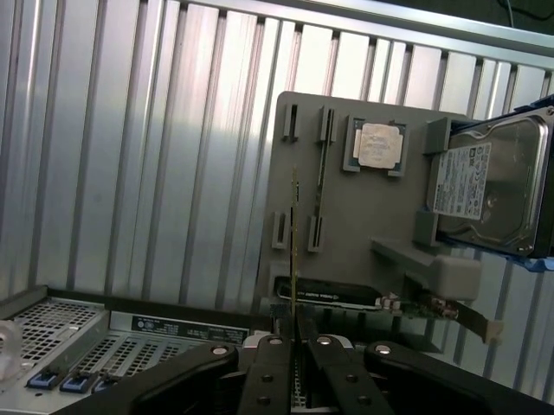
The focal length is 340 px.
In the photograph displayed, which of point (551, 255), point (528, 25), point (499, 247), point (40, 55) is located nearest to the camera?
point (551, 255)

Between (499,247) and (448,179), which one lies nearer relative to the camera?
(499,247)

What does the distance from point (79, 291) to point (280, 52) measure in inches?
12.91

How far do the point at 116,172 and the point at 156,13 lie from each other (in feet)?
0.55

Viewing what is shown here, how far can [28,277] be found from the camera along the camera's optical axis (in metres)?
0.35

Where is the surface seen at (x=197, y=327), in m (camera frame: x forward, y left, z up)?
(0.351, 0.081, -0.119)

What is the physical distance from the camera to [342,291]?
0.978 ft

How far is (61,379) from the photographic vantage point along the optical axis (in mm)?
226

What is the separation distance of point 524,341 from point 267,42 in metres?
0.44

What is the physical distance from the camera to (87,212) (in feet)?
1.15

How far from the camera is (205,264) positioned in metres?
0.36

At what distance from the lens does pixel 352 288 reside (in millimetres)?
311

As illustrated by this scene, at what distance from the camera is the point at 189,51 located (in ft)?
1.14

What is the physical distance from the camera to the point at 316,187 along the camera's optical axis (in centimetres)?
35.4

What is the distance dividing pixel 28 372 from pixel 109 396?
212mm

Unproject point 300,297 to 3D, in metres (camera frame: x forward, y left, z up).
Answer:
(0.291, -0.021, -0.073)

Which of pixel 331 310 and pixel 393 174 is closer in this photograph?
pixel 393 174
